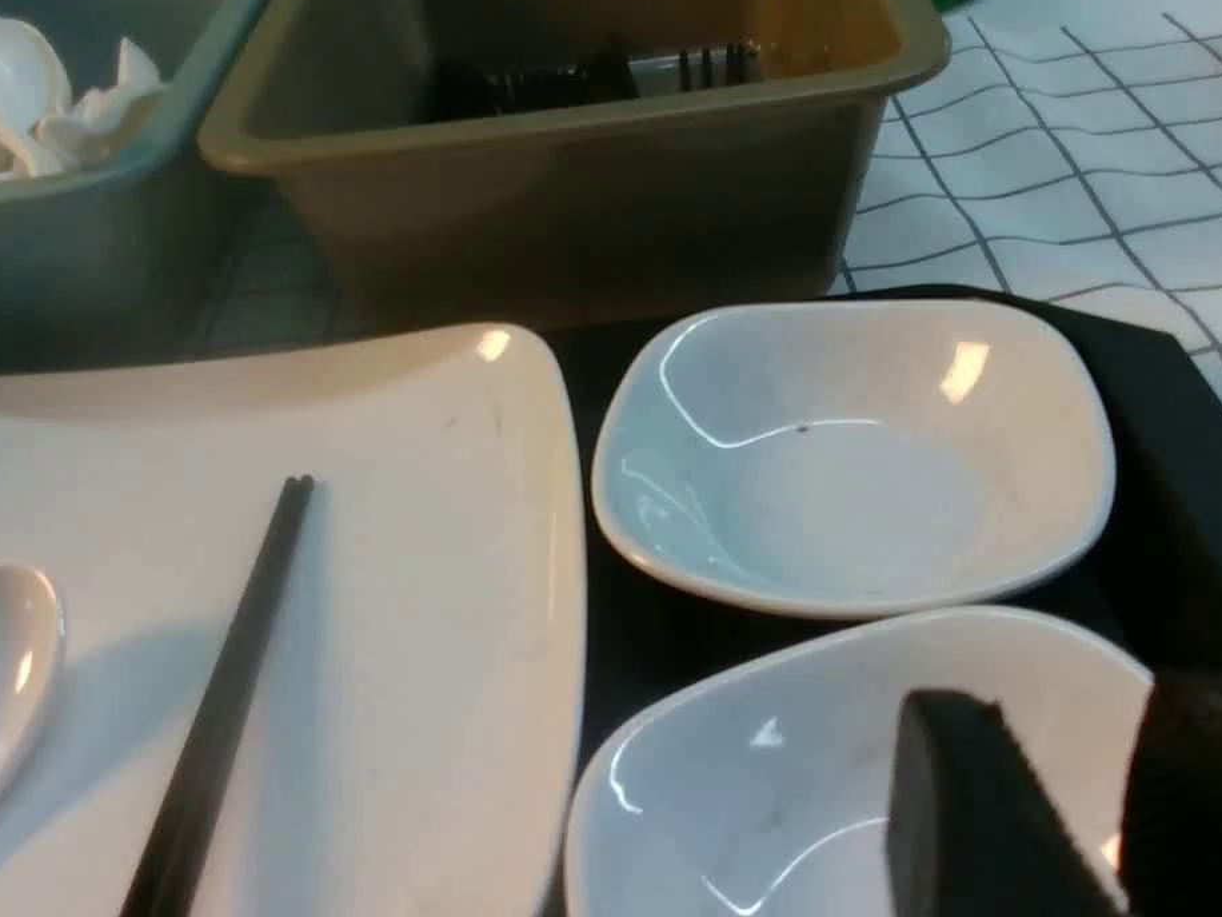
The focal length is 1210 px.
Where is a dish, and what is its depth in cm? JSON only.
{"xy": [865, 486], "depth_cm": 35.0}
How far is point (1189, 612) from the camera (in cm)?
28.9
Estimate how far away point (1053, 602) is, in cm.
30.7
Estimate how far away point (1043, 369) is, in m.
0.342
